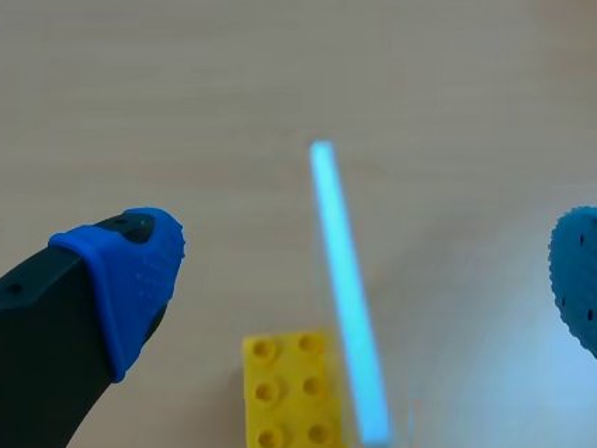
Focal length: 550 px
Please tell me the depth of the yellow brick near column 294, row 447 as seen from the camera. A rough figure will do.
16 cm
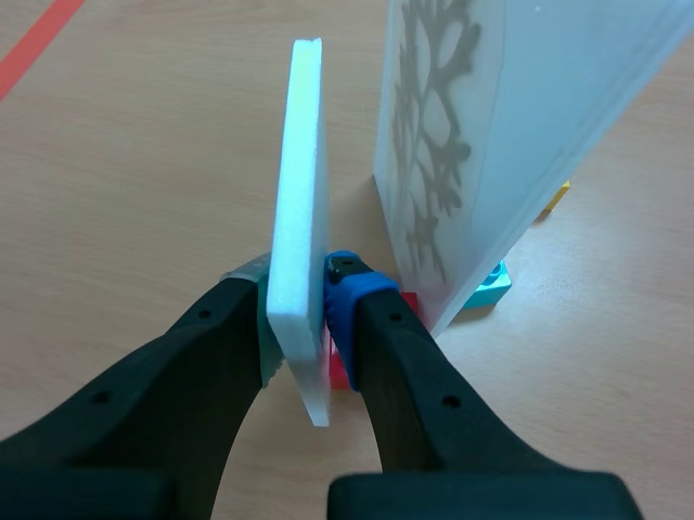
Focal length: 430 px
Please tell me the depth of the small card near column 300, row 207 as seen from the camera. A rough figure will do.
9 cm
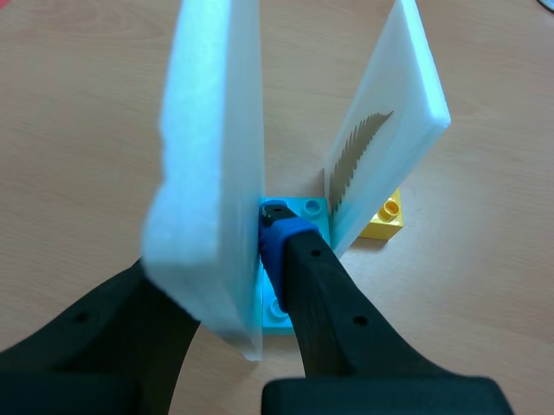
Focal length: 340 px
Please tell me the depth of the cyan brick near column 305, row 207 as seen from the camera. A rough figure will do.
17 cm
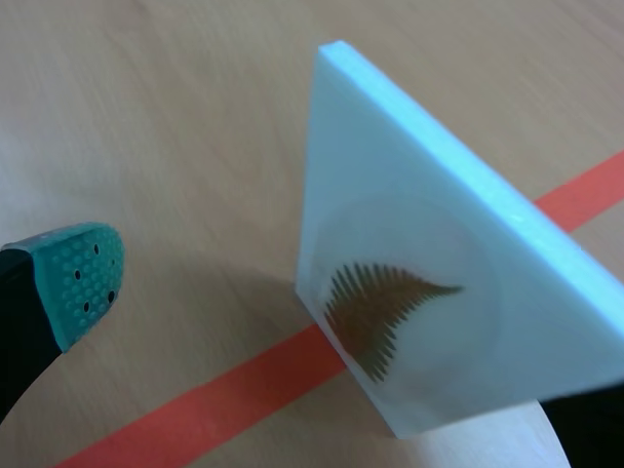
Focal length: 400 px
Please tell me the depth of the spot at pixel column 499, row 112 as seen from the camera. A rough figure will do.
21 cm
